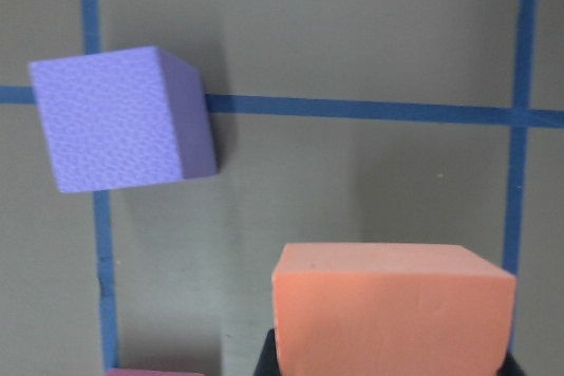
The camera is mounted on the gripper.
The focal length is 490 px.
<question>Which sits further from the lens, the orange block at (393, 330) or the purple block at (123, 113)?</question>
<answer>purple block</answer>
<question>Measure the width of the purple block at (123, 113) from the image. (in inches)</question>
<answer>3.1</answer>
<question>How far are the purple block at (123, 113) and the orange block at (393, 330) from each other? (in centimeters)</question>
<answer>16.4</answer>
